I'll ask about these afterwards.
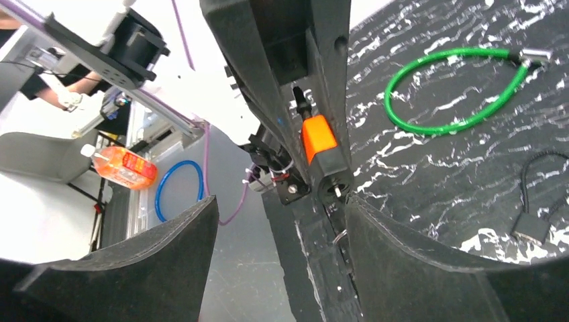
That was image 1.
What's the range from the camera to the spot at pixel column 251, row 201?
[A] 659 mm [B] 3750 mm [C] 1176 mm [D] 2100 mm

A

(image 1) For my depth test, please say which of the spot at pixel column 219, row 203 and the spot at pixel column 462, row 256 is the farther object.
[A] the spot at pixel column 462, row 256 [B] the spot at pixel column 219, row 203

B

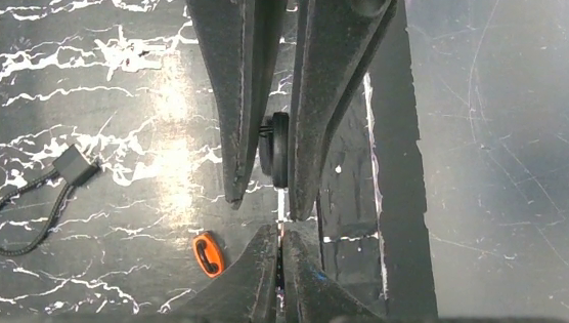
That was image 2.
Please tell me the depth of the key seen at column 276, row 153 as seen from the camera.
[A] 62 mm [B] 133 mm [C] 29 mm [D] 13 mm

B

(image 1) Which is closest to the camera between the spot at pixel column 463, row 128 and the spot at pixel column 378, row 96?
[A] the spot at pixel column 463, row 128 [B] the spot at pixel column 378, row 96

A

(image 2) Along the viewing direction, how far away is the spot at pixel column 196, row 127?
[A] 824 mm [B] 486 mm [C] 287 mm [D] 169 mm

B

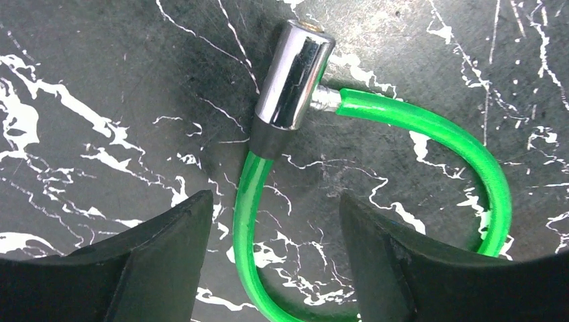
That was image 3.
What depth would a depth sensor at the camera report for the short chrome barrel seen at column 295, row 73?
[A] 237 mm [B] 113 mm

B

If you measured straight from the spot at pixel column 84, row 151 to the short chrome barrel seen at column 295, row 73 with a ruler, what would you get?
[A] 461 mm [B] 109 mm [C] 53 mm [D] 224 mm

B

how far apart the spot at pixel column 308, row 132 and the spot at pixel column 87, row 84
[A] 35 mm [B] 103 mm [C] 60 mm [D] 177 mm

B

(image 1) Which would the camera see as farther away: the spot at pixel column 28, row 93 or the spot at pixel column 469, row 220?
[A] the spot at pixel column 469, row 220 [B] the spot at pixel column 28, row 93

B

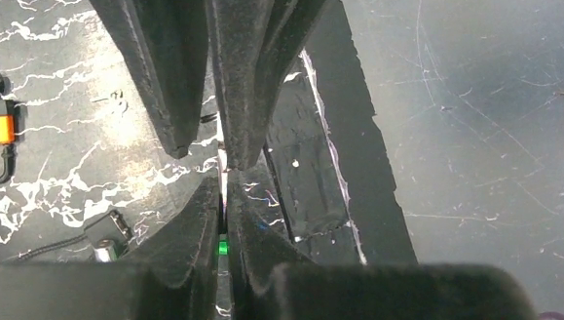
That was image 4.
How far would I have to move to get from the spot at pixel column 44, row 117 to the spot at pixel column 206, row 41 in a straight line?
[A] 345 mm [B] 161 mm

A

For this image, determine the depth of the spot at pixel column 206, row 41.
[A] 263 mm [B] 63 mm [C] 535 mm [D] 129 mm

D

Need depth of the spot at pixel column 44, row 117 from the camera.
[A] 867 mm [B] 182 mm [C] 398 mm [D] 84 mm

C

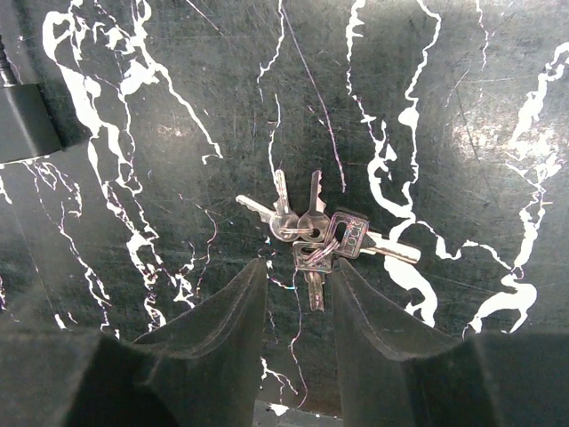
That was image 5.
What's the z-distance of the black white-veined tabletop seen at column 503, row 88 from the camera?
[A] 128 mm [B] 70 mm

A

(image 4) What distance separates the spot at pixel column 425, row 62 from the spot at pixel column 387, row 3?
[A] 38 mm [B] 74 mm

B

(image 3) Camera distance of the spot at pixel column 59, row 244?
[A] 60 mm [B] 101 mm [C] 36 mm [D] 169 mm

D

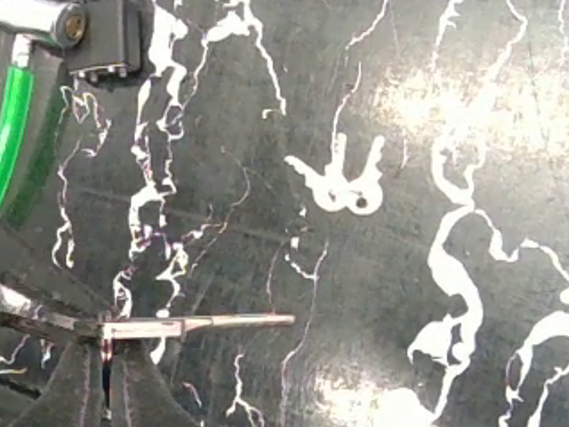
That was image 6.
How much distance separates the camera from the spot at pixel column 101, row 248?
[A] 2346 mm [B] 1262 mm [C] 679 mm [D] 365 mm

D

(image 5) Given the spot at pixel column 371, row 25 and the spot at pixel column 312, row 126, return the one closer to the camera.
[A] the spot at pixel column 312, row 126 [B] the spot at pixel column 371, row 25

B

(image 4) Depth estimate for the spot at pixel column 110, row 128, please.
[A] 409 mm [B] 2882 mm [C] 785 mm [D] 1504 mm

A

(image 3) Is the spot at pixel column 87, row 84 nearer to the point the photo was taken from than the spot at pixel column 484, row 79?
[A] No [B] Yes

B

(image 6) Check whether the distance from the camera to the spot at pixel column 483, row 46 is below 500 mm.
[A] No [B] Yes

B

